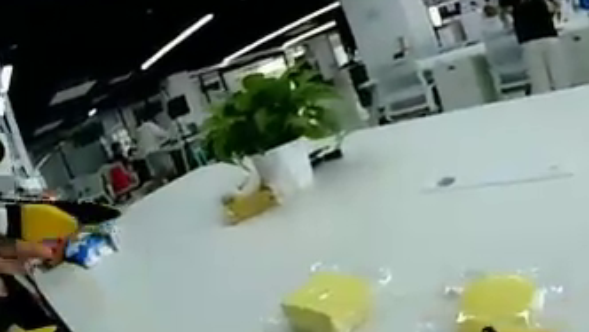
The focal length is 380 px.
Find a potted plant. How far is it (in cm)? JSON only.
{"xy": [263, 123], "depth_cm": 88.0}
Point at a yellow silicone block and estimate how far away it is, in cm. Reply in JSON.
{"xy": [330, 304], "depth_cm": 38.2}
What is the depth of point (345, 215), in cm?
71.7
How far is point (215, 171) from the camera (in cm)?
190.5
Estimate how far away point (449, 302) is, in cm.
35.7
